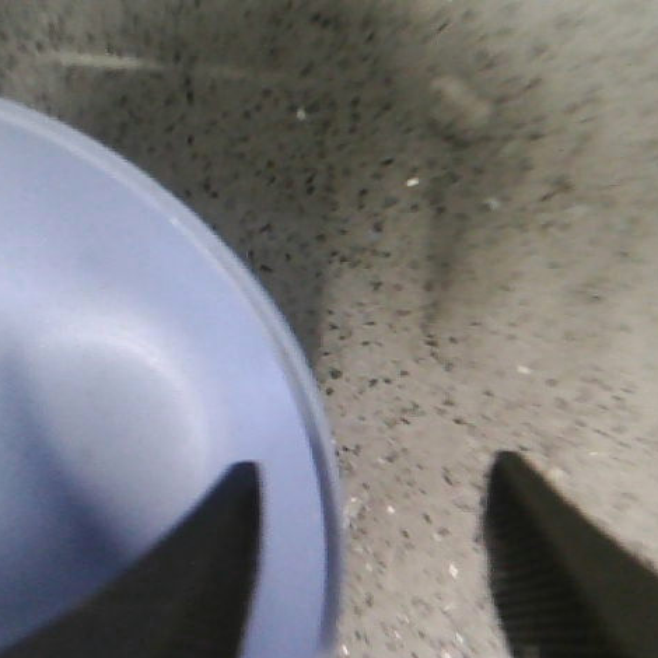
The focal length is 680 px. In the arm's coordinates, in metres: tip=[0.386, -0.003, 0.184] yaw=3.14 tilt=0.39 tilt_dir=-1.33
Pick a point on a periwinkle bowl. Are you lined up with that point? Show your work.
Periwinkle bowl: pixel (81, 392)
Going straight down, the gripper lands at: (403, 448)
Gap right in the image: about -0.079 m
Gap up in the image: about 0.018 m
Image right, in the arm's axes = (cos(yaw), sin(yaw)) = (cos(3.14), sin(3.14)) = (-1.000, 0.002)
Image up, in the arm's axes = (-sin(yaw), cos(yaw)) = (-0.002, -1.000)
Move = gap right * image right + gap up * image up = -0.079 * (-1.000, 0.002) + 0.018 * (-0.002, -1.000) = (0.079, -0.018) m
New position = tip + move = (0.386, -0.003) + (0.079, -0.018) = (0.465, -0.021) m
Length of the move = sqrt(0.079^2 + (-0.018)^2) = 0.081 m
Lined up (within 0.02 m)? 0.081 >= 0.02, so no
